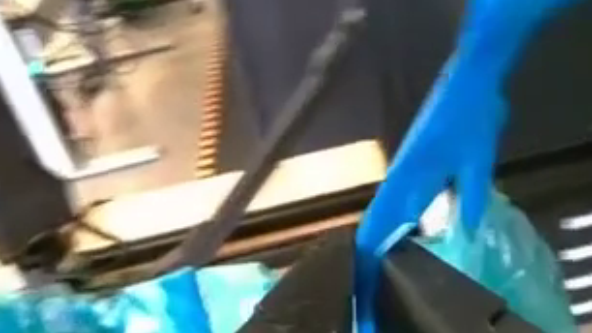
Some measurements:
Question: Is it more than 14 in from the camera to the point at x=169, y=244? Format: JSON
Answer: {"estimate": true}

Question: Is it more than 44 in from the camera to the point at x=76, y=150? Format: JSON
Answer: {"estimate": true}

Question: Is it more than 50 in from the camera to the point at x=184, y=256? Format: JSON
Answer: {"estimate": false}

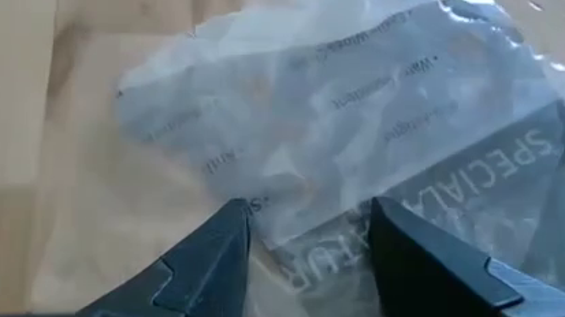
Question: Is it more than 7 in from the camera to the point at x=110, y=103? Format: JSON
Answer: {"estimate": false}

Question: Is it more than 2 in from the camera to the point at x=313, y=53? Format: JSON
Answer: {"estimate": true}

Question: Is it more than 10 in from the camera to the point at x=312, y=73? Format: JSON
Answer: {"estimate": false}

